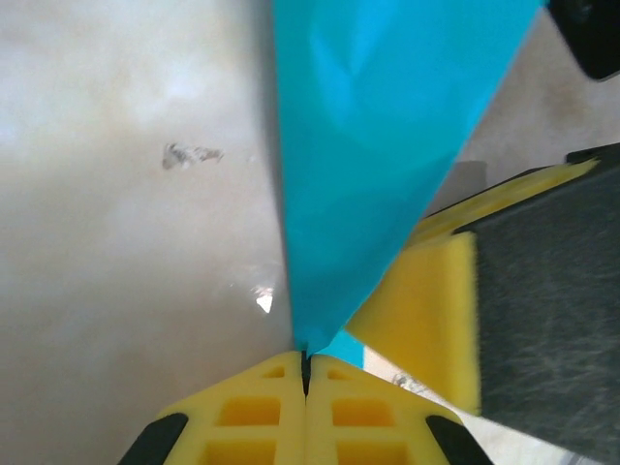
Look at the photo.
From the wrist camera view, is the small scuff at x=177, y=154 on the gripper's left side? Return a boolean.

True

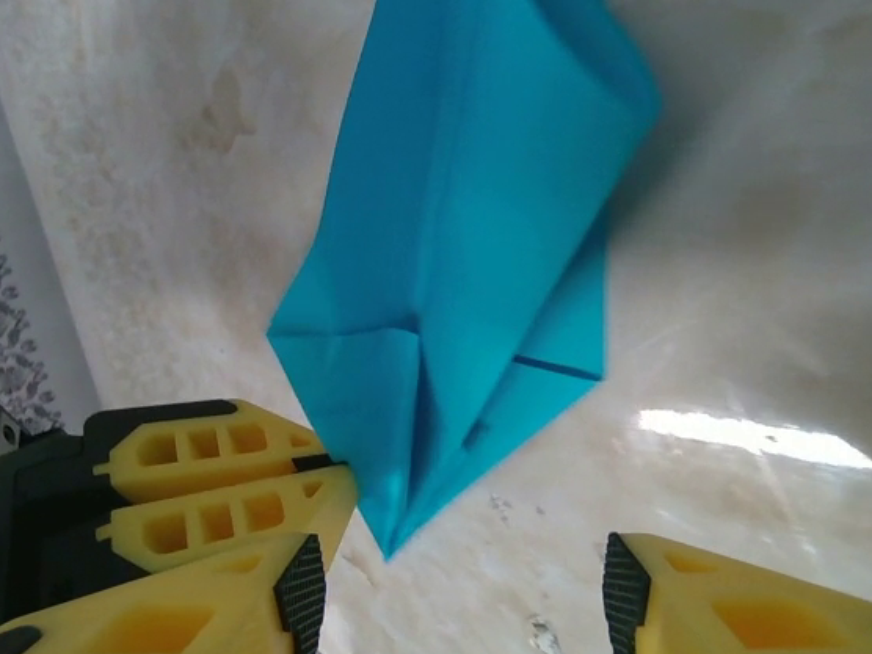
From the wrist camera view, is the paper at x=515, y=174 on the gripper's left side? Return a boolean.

False

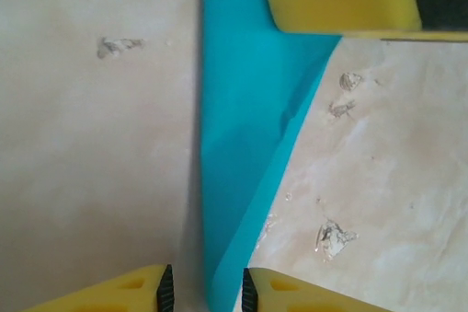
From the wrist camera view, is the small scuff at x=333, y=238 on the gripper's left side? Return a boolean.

False

